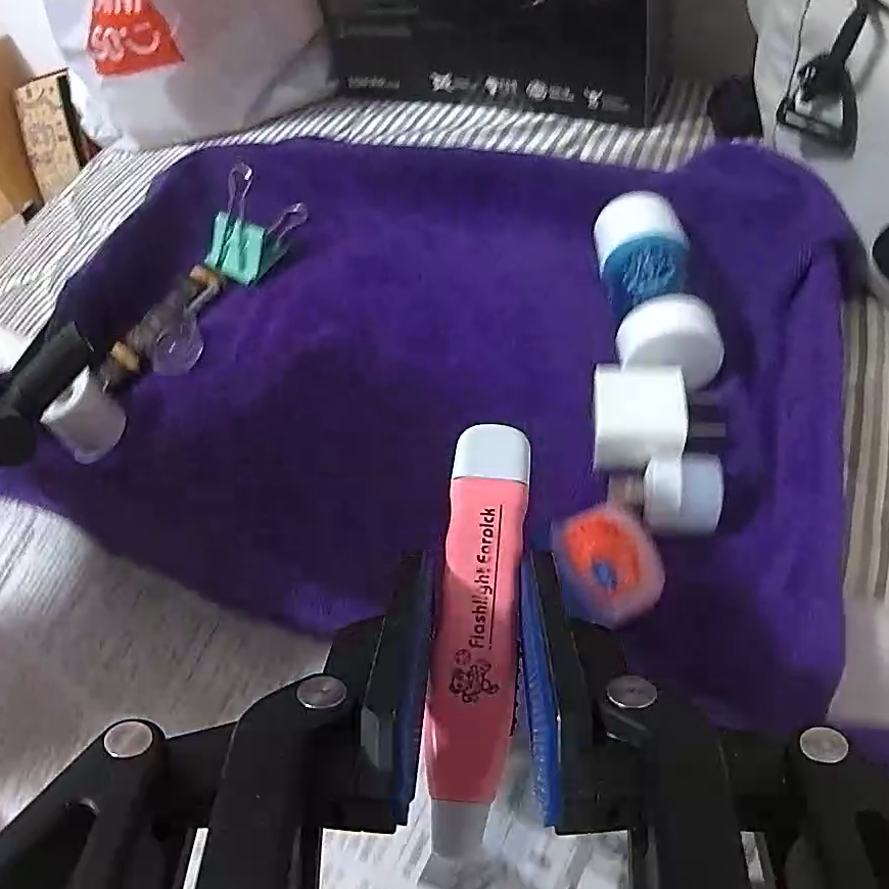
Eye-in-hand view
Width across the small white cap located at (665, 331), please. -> 25 mm
